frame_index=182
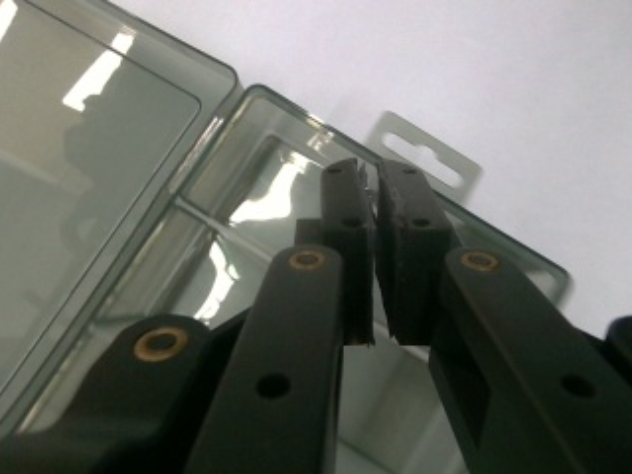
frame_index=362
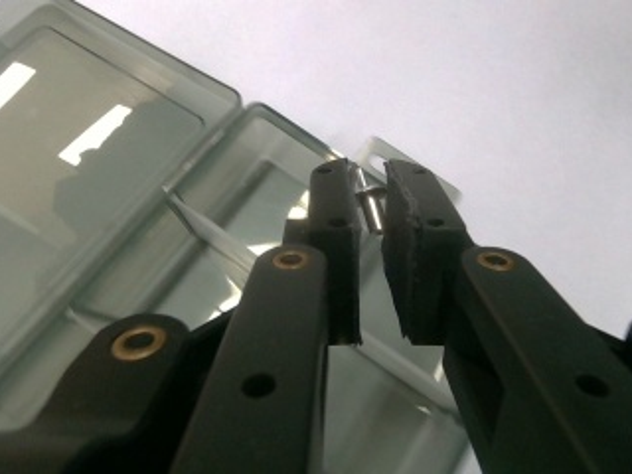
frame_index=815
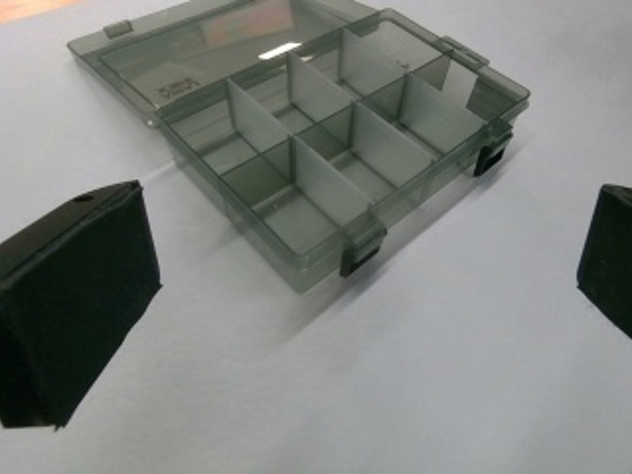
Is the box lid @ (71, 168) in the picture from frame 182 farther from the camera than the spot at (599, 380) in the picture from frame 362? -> yes
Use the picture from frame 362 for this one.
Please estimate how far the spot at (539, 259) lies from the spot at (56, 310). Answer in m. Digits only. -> 0.210
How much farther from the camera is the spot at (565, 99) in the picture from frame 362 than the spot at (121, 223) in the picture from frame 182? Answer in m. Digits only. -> 0.035
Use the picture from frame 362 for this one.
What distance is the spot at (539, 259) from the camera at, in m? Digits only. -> 0.193
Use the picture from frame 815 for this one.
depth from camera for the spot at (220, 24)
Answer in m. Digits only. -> 0.366
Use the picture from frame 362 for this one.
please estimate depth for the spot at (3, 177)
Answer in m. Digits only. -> 0.194
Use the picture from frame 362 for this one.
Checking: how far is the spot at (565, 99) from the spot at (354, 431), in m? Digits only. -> 0.199
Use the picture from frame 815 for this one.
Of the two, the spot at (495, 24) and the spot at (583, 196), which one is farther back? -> spot at (495, 24)
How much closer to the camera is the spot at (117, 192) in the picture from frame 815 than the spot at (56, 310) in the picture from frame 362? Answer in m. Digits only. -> 0.097
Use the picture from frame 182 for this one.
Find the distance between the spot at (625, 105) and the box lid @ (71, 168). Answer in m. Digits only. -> 0.249
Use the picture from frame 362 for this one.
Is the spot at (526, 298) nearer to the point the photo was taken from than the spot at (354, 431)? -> yes
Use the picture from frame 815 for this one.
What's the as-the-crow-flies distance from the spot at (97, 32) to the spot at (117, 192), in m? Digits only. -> 0.330
